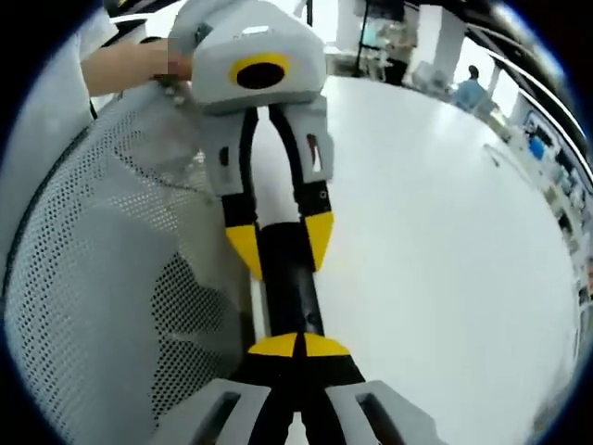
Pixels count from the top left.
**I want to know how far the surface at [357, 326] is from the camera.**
About 136 mm from the camera.

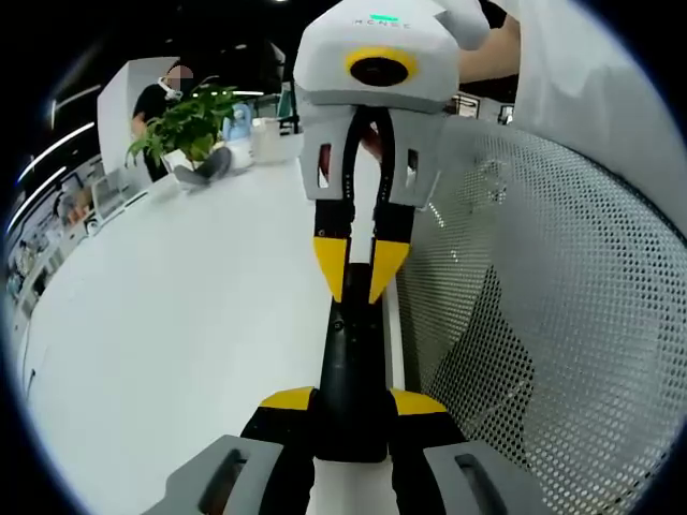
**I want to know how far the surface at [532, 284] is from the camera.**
About 116 mm from the camera.

